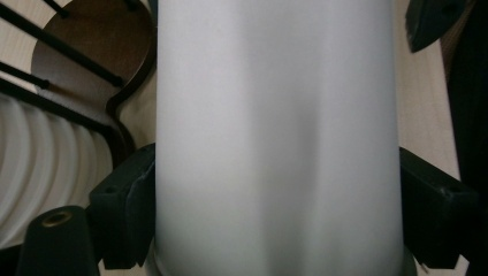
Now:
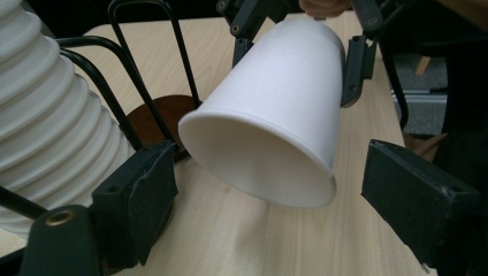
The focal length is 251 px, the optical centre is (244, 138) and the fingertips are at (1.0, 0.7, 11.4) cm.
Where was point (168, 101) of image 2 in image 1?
[88, 6]
